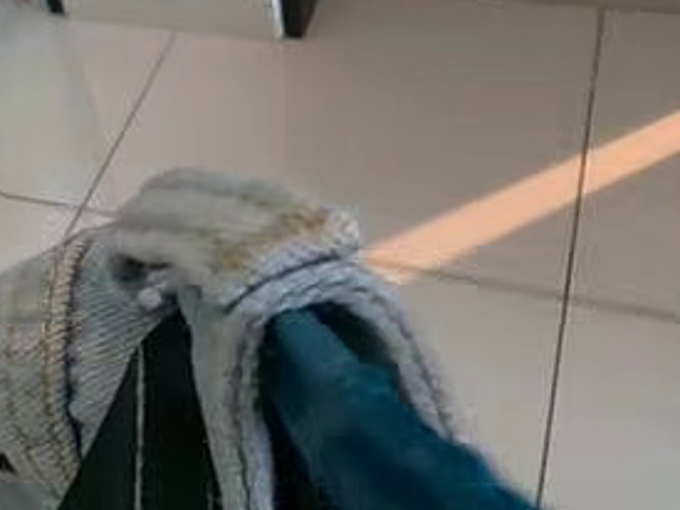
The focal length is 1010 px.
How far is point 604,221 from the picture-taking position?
1.078 meters

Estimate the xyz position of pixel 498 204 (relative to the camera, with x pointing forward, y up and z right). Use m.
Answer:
(1.094, 0.053, 0.160)

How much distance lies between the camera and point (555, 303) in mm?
1021

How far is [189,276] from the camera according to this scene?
0.084m

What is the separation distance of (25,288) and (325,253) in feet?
0.144

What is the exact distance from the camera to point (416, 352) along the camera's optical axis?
0.265 feet

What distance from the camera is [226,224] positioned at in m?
0.086

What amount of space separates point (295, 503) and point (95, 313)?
3.6 centimetres

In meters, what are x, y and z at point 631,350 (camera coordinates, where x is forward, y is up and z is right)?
(0.991, -0.086, 0.262)

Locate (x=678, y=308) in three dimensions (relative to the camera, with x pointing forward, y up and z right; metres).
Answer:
(1.020, -0.049, 0.312)

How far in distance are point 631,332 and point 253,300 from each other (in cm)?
96.6

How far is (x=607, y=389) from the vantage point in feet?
3.172

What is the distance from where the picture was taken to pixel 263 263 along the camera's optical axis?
0.078m

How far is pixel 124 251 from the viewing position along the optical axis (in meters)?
0.095

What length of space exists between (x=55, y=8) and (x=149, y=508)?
4.558 ft

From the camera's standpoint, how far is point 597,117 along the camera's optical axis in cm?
116.8
